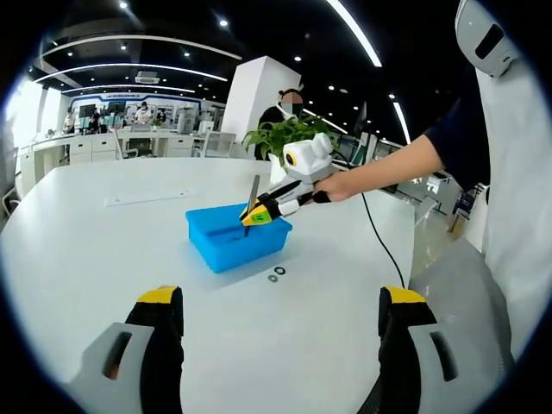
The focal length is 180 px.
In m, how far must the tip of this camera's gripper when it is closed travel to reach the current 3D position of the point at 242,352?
0.11

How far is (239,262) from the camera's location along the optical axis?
0.28 m

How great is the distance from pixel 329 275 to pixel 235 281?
0.547 feet

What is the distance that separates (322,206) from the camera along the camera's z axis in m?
0.67

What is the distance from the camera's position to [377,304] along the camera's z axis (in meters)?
0.24

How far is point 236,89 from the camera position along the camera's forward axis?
3172mm

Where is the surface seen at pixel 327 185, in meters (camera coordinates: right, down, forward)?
(0.083, -0.039, 0.308)

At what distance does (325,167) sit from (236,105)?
143.91 inches

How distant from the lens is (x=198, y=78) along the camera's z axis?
4.05m

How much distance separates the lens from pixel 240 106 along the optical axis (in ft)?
10.27

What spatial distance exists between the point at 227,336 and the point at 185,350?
0.172 ft

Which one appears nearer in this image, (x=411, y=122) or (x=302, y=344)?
(x=302, y=344)

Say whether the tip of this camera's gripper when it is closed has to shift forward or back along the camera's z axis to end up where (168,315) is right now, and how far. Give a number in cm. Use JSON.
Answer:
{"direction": "back", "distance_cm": 5.0}

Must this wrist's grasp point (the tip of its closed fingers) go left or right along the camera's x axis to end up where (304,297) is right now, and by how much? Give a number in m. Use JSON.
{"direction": "right", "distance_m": 0.034}

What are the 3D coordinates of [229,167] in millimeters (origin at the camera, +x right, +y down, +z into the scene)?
(-263, -213, 931)

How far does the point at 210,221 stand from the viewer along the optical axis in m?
0.33

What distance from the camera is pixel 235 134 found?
249.3 cm

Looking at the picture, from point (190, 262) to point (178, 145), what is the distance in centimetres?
254.8

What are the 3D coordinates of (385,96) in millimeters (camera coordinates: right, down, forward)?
(2411, -2522, 3021)

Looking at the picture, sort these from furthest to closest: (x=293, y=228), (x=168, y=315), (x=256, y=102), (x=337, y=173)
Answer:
(x=256, y=102) > (x=293, y=228) > (x=337, y=173) > (x=168, y=315)

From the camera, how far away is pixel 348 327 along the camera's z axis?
0.651ft

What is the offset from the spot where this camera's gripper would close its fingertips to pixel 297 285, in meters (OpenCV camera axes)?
(0.025, 0.063, 0.152)

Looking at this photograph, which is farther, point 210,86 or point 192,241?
point 210,86

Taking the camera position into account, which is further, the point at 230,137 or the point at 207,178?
the point at 230,137

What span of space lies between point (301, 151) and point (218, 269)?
0.22m

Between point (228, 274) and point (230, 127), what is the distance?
145.62 inches

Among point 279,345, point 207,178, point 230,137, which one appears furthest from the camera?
point 230,137
